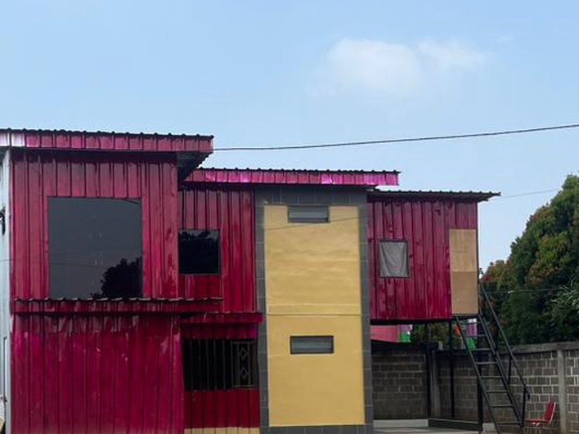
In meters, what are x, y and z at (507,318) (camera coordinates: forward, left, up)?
(37.60, -7.69, -3.62)

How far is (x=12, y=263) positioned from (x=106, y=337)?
1.84 m

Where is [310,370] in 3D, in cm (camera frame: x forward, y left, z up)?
(2086, -41, -309)

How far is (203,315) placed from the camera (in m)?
20.1

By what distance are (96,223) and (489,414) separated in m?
12.9

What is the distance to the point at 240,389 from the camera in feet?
67.3

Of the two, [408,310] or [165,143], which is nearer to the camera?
[165,143]

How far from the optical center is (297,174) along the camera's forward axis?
69.2 feet

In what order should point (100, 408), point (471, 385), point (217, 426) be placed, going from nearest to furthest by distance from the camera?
point (100, 408), point (217, 426), point (471, 385)

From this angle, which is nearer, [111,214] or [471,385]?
[111,214]

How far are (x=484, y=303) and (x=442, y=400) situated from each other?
2984 millimetres

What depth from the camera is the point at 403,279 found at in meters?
22.9

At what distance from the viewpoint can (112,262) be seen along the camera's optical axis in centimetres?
1611

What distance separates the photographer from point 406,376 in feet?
91.3

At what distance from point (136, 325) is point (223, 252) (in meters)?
4.84

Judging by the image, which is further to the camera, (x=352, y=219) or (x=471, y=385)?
(x=471, y=385)

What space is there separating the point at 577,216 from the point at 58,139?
2242 centimetres

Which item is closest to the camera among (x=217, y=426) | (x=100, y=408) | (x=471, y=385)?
(x=100, y=408)

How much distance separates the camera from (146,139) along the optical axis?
16.4 meters

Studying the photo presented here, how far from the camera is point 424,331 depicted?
30.7m

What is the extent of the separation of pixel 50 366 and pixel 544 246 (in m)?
23.8

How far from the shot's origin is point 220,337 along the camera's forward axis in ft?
67.7

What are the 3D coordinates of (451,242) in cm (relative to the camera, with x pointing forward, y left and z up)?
(2325, -353, -57)
